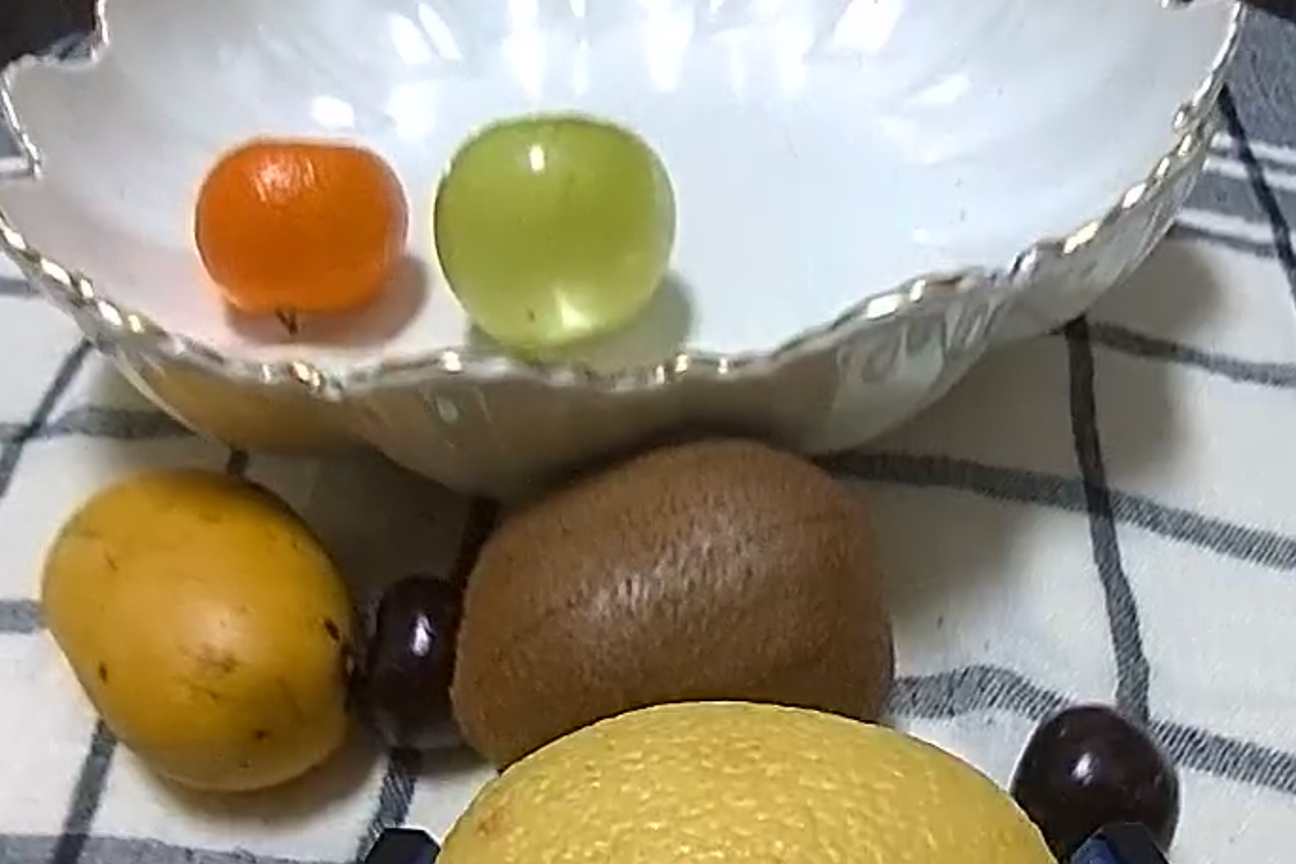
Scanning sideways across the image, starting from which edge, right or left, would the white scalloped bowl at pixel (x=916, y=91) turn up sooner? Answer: Right.
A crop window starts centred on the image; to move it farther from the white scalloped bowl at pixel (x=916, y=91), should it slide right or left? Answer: Left.
